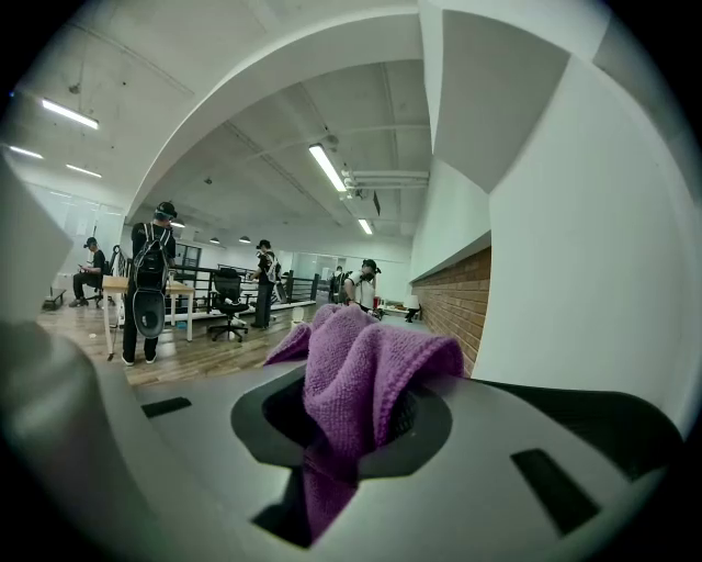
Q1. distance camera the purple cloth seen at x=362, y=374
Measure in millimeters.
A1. Roughly 70 millimeters.

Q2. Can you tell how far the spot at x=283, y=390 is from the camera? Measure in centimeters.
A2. Roughly 6.2 centimeters.

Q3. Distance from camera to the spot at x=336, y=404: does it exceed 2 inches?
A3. Yes.

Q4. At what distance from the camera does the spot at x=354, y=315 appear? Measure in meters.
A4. Roughly 0.091 meters.

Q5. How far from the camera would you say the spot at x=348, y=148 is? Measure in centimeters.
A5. Roughly 223.0 centimeters.

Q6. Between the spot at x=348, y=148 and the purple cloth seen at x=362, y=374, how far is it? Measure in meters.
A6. Roughly 2.987 meters.

